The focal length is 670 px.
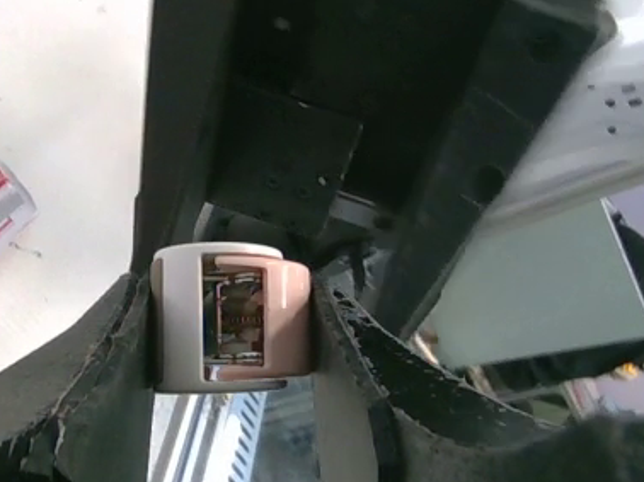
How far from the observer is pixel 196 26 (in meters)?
0.149

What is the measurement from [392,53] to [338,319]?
0.080 meters

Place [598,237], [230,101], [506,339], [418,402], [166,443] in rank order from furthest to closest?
1. [506,339]
2. [598,237]
3. [166,443]
4. [230,101]
5. [418,402]

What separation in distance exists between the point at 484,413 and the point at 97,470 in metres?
0.045

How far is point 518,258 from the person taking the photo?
927 mm

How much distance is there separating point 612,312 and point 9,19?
2.706 ft

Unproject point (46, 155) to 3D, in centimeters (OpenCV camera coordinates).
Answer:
(-16.5, -5.1, 38.3)

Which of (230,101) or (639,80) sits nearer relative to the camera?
(230,101)

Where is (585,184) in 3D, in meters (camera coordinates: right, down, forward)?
(0.283, -0.062, 0.764)

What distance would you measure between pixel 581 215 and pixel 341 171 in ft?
2.490

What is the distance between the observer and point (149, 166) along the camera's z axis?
0.512 feet

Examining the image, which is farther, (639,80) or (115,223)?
(115,223)

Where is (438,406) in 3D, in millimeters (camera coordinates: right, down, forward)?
(13, 19, 79)

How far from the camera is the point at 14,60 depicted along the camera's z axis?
38.6 cm

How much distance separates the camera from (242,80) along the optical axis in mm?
177

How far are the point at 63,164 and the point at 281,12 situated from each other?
0.903ft

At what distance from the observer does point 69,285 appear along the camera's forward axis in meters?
0.364

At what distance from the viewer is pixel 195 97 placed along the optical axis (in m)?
0.153

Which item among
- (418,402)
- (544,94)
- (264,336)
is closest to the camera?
(418,402)

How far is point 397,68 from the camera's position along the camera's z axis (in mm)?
168

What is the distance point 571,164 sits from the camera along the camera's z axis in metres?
0.471

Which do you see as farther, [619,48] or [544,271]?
[544,271]

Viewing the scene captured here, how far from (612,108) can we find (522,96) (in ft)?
1.063
